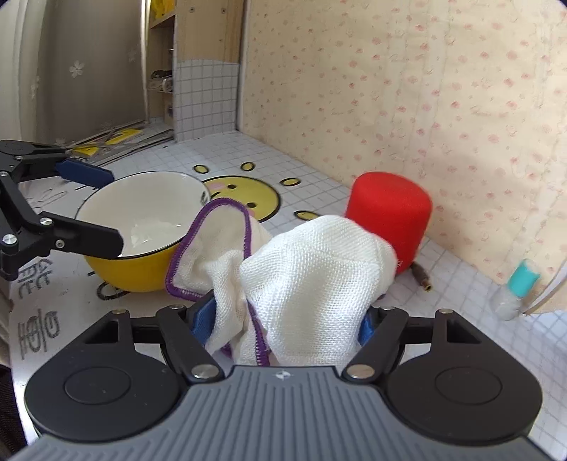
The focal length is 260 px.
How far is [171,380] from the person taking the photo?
50 millimetres

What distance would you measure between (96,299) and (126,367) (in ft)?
0.584

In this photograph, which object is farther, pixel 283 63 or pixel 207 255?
pixel 283 63

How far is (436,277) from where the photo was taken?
24.6 centimetres

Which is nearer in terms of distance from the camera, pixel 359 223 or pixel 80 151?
pixel 359 223

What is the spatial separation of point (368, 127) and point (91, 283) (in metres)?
0.359

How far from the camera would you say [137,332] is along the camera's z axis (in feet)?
0.250

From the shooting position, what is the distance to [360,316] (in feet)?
0.302

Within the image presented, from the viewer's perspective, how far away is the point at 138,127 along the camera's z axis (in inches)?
20.57

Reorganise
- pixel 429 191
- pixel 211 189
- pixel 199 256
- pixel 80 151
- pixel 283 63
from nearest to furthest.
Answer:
pixel 199 256, pixel 429 191, pixel 211 189, pixel 283 63, pixel 80 151

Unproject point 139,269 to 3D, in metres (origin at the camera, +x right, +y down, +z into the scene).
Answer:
(-0.091, 0.024, 0.146)

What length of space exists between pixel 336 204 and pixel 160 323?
292mm

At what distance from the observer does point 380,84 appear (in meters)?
0.272

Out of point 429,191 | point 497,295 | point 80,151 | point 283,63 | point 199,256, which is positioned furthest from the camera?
point 80,151

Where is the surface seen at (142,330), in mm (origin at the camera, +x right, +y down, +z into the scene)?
(-48, 33, 76)

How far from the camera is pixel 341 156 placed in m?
0.372

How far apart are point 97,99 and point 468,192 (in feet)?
2.372

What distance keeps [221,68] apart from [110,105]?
303 millimetres

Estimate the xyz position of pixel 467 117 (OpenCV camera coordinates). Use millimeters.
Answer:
(190, -119, 209)

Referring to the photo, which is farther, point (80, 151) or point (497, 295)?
point (80, 151)

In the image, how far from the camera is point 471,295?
0.227m

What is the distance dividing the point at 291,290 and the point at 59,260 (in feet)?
0.851

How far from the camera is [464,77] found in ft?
0.629
